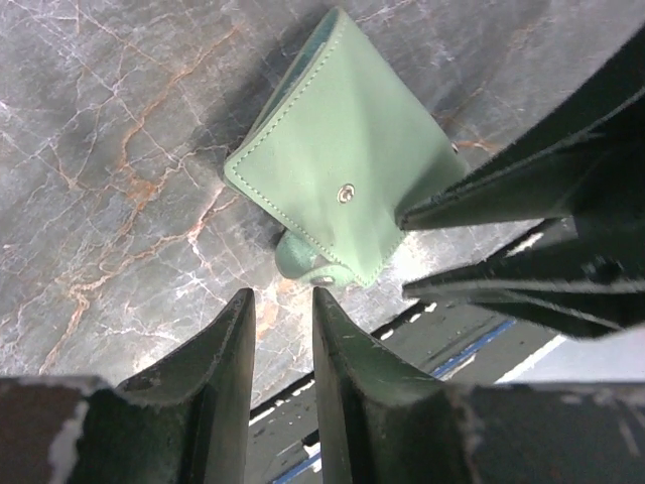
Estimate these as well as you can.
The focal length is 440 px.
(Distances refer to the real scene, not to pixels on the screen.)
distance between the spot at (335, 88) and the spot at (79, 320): 133 mm
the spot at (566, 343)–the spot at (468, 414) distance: 404 mm
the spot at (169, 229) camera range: 168 mm
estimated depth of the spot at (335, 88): 158 mm
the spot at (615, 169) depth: 165 mm
